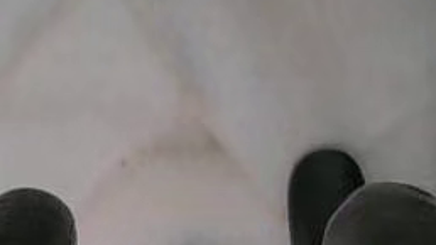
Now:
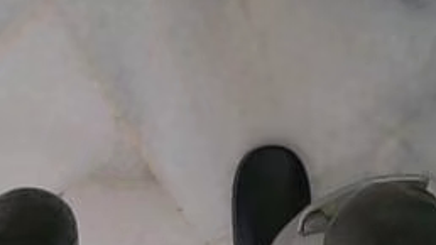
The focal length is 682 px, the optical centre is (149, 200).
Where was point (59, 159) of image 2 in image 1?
[123, 133]
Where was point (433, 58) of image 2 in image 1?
out of view
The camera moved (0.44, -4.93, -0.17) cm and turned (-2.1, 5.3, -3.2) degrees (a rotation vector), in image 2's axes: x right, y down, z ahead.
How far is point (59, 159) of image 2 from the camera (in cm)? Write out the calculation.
Same point in image 1: (123, 133)
Lens distortion: small
Corrected for the turn = (123, 133) rotated by (2.1, -5.3, 3.2) degrees = (64, 104)
Disparity in y = 104 − 159 = -55 px
Pixels from centre = 104 − 200 = -96 px
Depth = (focal length × move down − pixels from centre × move ahead) / disparity = (682 × (-4.93) − (-96) × (-0.17)) / (-55) = (-3362.26 − 16.32) / (-55) = -3378.58 / (-55) = 61.4 cm
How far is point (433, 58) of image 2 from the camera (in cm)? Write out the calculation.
Same point in image 1: out of view, so can't triangulate
Depth by eye ≈ 57.7 cm
